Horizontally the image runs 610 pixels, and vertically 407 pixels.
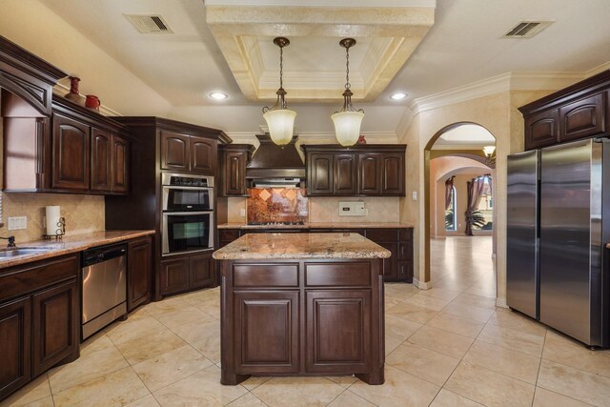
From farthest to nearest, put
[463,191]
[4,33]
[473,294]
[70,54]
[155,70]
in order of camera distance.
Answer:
[463,191], [473,294], [155,70], [70,54], [4,33]

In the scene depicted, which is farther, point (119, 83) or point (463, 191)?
point (463, 191)

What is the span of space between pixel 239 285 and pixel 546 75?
4.19 metres

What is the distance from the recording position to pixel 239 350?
197 cm

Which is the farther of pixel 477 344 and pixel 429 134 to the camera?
pixel 429 134

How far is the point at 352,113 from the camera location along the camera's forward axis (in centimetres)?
233

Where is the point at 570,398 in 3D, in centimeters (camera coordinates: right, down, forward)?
(179, 132, 185)

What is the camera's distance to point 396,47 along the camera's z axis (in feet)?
8.70

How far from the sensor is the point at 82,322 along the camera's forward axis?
2492 mm

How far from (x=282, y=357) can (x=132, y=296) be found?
7.36ft

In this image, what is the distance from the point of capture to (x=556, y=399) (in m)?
1.84

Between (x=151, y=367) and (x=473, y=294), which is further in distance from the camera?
(x=473, y=294)

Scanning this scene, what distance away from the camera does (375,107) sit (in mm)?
4535

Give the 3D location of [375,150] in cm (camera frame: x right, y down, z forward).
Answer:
(122, -93, 478)

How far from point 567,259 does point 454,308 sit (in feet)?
4.20

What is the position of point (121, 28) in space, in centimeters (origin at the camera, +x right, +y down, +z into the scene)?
(-167, -160, 249)

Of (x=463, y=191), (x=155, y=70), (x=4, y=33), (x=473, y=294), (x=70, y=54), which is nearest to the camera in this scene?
(x=4, y=33)

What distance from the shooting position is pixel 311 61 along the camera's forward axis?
10.9ft

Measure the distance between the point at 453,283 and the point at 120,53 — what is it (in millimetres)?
5476

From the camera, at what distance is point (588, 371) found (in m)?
2.15

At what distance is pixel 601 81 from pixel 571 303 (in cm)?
208

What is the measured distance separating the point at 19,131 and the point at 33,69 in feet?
2.24

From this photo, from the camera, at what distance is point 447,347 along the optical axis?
2.50 m
